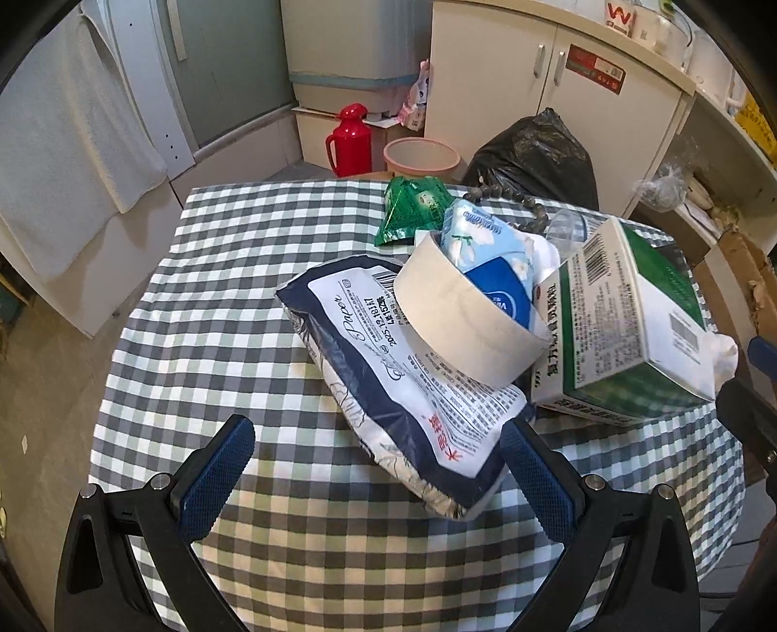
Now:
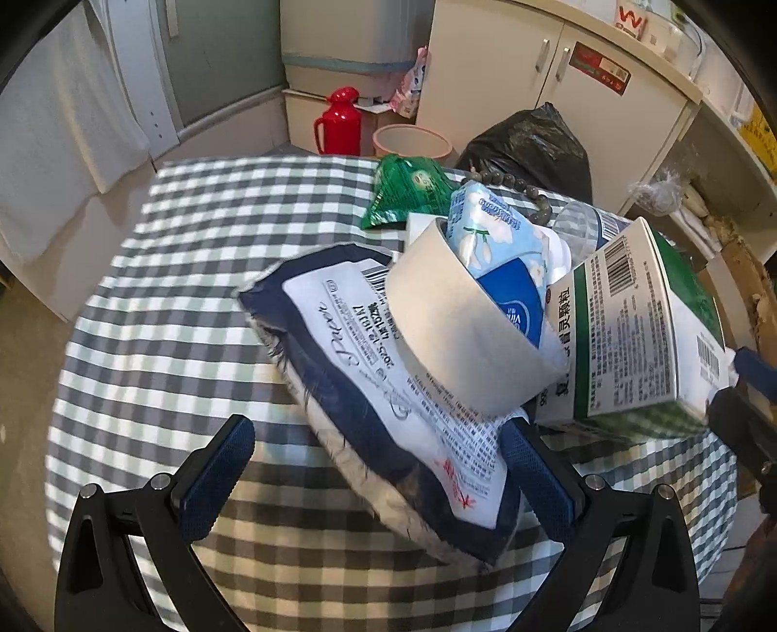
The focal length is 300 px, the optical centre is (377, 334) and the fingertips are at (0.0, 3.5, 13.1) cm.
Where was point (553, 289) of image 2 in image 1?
[542, 286]
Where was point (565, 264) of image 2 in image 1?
[554, 264]
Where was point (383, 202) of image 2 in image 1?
[393, 221]
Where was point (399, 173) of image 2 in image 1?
[406, 195]
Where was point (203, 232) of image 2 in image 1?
[235, 252]
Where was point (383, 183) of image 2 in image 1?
[392, 204]
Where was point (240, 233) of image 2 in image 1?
[269, 252]
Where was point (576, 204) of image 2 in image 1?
[567, 209]
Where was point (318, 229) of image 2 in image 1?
[338, 247]
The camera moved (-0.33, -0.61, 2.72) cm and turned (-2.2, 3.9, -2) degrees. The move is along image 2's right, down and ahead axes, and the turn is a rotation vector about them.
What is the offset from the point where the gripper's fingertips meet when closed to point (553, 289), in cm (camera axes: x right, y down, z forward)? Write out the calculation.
Same point in image 1: (542, 286)
Lens distortion: too large to triangulate
Depth ≈ 13.7 cm
Right of the camera ≈ 9.3 cm
Down from the camera ≈ -2.4 cm
From the fingertips = (right, down, depth) - fingertips = (9.3, -2.4, 13.7) - (0.0, 3.5, 13.1) = (9.3, -5.9, 0.6) cm
Between the fingers? no
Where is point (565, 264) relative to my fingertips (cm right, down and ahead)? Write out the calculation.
Same point in image 1: (554, 264)
Lens distortion: too large to triangulate
Depth ≈ 14.3 cm
Right of the camera ≈ 10.8 cm
Down from the camera ≈ -4.0 cm
From the fingertips = (right, down, depth) - fingertips = (10.8, -4.0, 14.3) - (0.0, 3.5, 13.1) = (10.8, -7.5, 1.2) cm
Between the fingers? no
